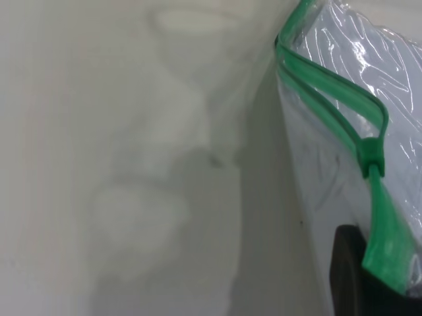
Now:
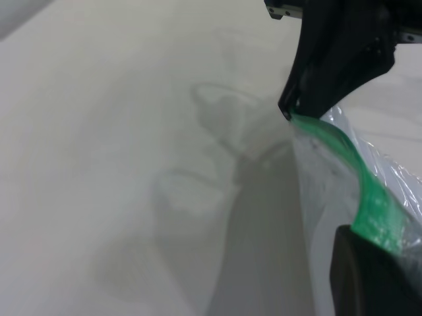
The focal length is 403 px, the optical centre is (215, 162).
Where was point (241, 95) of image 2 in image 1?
[205, 23]
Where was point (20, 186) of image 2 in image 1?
out of view
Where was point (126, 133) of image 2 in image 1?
[53, 99]
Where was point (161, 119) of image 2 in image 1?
[101, 71]
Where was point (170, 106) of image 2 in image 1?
[112, 51]
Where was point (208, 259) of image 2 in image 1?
[170, 261]
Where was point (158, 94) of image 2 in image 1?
[95, 36]
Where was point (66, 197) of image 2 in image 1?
out of view
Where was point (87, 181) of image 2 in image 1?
[3, 176]
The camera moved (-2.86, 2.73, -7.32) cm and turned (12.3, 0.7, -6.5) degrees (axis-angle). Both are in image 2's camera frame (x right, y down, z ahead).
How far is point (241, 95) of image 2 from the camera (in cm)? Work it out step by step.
Match in image 1: (205, 23)
Lens distortion: small
Without the rotation = (205, 23) rotated by (-12.3, -0.7, 6.5) degrees = (211, 114)
Parallax in x = 211 - 241 = -30 px
Pixels from centre = 211 - 215 = -4 px
Depth = (focal length · move right - pixels from centre · move ahead) / parallax = (403 · (-2.86) - (-4) · (-7.32)) / (-30) = (-1152.58 - 29.28) / (-30) = -1181.86 / (-30) = 39.4 cm
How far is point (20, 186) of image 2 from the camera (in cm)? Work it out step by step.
Match in image 1: out of view, so can't triangulate
Estimated depth ≈ 26.6 cm
